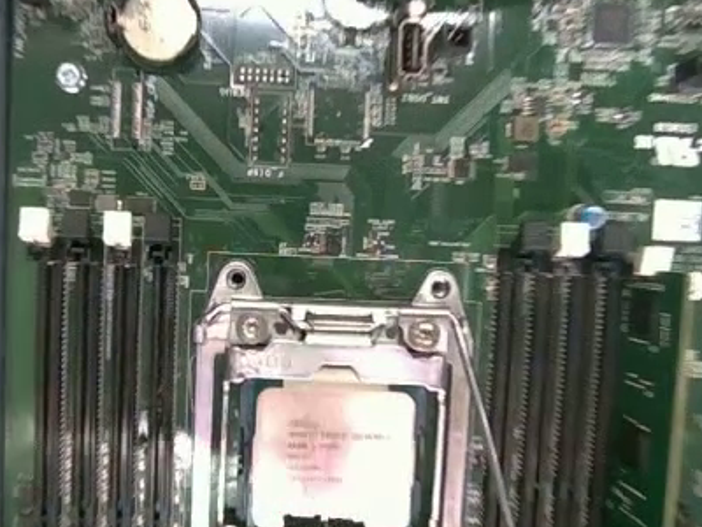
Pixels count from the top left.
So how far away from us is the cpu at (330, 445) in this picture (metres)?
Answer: 0.187 m
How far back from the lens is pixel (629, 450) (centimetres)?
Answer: 18.9 cm
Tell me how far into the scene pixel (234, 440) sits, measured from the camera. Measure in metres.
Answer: 0.188 m
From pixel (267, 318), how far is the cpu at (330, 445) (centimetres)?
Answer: 3.8 cm
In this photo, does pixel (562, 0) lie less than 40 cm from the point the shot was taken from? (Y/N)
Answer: Y
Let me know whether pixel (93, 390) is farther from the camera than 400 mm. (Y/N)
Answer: N
